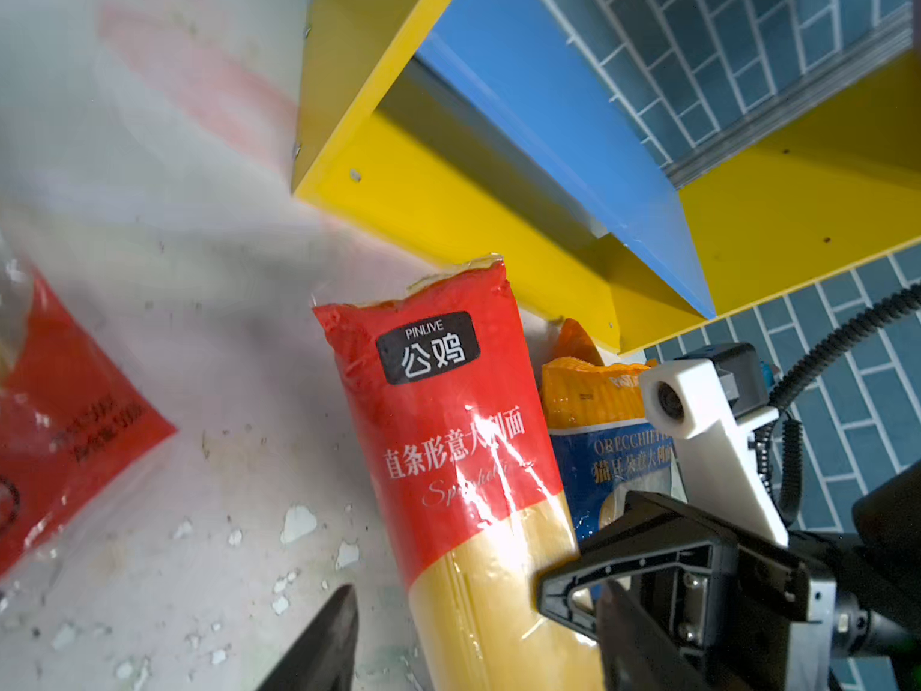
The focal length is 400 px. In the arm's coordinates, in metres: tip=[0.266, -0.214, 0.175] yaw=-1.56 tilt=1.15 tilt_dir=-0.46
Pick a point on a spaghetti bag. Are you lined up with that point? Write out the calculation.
Spaghetti bag: at (432, 358)
Where the gripper would land if lowered vertically: (222, 599)
Offset right in the picture ≈ 0.015 m
Offset up in the picture ≈ 0.079 m
Picture right, in the arm's axes = (cos(yaw), sin(yaw)) = (cos(-1.56), sin(-1.56)) = (0.011, -1.000)
Picture up, in the arm's axes = (-sin(yaw), cos(yaw)) = (1.000, 0.011)
Move = offset right × picture right + offset up × picture up = 0.015 × (0.011, -1.000) + 0.079 × (1.000, 0.011) = (0.079, -0.014) m
Target = tip + move = (0.266, -0.214) + (0.079, -0.014) = (0.345, -0.228) m
Length of the move = √(0.079² + (-0.014)²) = 0.080 m
Lined up (within 0.02 m)? 0.080 ≥ 0.02, so no
